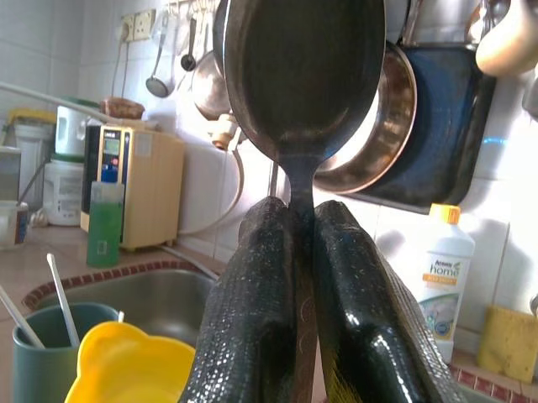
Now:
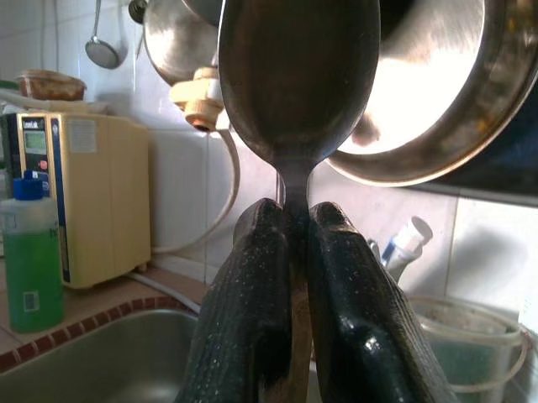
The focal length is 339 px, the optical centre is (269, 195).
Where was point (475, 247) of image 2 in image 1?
[387, 238]
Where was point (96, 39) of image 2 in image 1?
[154, 76]
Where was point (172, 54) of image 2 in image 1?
[208, 100]
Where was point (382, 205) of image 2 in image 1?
hidden
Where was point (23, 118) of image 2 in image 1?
[105, 130]
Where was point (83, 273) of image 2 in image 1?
[131, 238]
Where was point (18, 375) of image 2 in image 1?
[93, 289]
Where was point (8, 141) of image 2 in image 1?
[90, 144]
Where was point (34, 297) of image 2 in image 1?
[104, 245]
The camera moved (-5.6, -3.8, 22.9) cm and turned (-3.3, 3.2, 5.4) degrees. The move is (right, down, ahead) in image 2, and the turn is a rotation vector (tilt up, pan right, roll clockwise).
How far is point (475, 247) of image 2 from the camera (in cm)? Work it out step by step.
Match in image 1: (387, 238)
Lens distortion: small
With the camera's turn undone = (387, 238) rotated by (3.3, -3.2, -5.4) degrees = (368, 208)
Disparity in x = 368 - 475 = -107 px
Pixels from centre = 368 - 269 = 99 px
Depth = (focal length * move right - pixels from centre * move ahead) / disparity = (339 * (-5.6) - 99 * 22.9) / (-107) = (-1898.4 - 2267.1) / (-107) = -4165.5 / (-107) = 38.9 cm
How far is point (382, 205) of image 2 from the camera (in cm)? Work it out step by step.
Match in image 1: hidden, so can't triangulate
Estimated depth: about 44.0 cm
